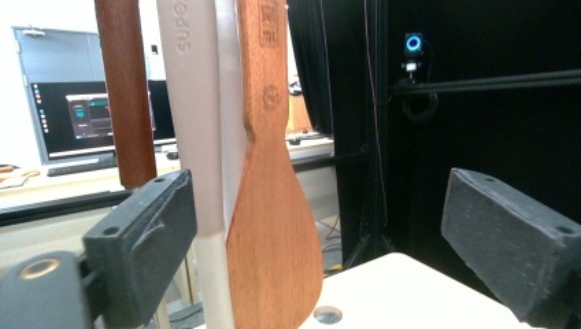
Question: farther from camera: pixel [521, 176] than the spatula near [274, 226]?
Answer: yes

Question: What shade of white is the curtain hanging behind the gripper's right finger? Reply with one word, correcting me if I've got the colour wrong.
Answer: Black

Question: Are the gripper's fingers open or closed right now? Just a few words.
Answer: Open, with fingers wide apart

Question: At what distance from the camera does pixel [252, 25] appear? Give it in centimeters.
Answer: around 13.1 cm

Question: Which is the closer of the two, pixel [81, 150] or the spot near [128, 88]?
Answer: the spot near [128, 88]

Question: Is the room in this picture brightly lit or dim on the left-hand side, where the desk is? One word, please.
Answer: Bright

